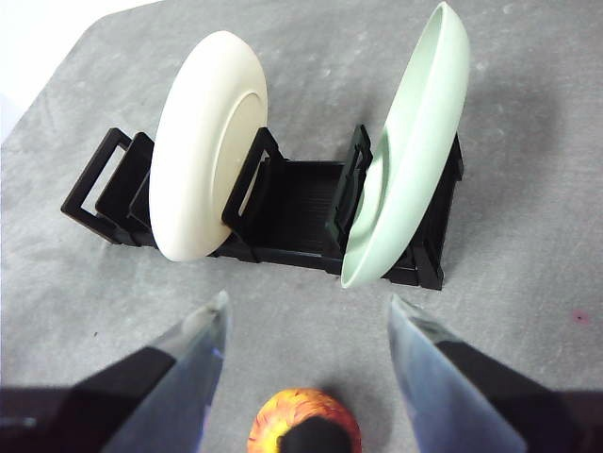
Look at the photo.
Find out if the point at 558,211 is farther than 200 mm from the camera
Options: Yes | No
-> Yes
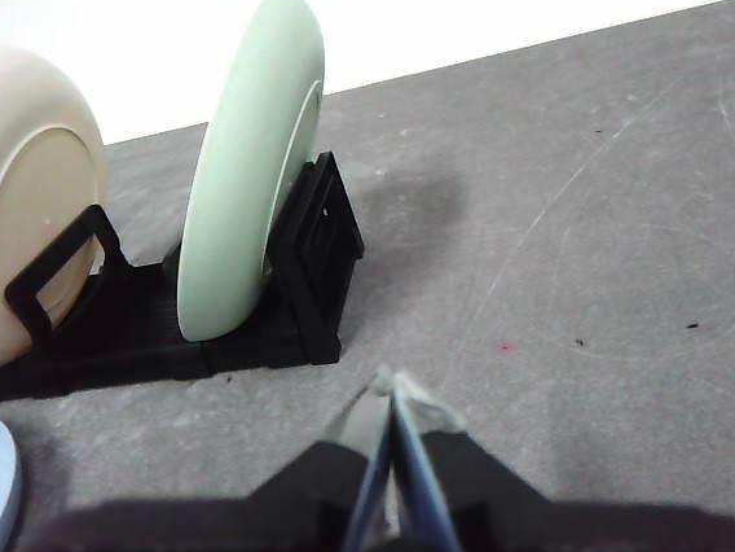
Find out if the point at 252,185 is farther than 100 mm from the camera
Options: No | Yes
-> Yes
